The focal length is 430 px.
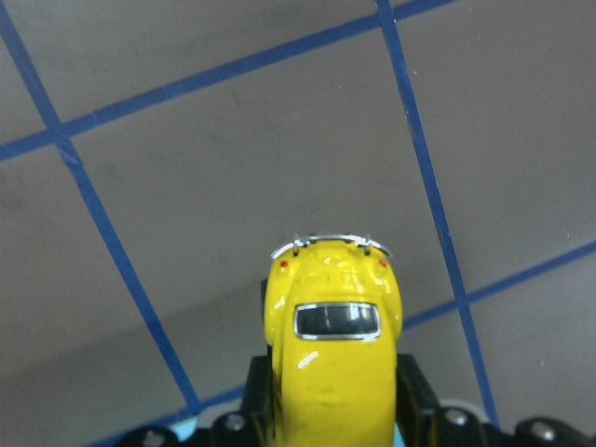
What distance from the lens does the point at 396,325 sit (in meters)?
0.148

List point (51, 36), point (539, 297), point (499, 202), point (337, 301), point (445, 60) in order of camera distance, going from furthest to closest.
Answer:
point (539, 297) → point (499, 202) → point (445, 60) → point (51, 36) → point (337, 301)

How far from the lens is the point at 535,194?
355mm

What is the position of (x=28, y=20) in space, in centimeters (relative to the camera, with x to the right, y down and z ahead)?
(-17.6, -12.9, 27.3)

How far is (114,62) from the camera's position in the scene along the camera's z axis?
287 millimetres

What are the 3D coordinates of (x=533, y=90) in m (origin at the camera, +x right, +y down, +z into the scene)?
(0.179, -0.101, 0.334)

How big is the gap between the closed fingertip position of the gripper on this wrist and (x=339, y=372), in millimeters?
34

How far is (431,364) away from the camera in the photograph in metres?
0.379

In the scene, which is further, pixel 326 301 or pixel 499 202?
pixel 499 202

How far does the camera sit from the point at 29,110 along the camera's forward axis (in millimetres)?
286

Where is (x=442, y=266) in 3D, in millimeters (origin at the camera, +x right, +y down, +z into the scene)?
(116, 38, 358)

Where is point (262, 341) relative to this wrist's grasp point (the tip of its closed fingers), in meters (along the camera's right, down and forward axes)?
(-0.044, 0.038, 0.190)

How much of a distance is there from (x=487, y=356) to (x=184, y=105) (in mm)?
331

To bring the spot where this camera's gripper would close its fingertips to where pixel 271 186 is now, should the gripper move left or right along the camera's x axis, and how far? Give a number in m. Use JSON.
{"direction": "left", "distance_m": 0.035}

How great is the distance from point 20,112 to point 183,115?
106 mm

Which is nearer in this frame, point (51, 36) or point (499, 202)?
point (51, 36)

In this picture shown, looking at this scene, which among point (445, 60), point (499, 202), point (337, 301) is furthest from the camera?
point (499, 202)

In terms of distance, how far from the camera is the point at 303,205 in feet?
1.077

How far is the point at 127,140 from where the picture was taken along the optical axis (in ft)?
0.981

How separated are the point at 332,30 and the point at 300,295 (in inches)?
8.94

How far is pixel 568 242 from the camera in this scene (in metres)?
0.371

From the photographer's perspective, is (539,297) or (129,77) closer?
(129,77)

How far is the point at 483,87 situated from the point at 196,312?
28.1 centimetres

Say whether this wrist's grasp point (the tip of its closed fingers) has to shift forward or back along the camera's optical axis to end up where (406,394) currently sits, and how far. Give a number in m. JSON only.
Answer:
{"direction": "back", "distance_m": 0.024}

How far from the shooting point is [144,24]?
0.932ft

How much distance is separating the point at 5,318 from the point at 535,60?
1.451 feet

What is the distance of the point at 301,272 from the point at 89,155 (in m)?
0.218
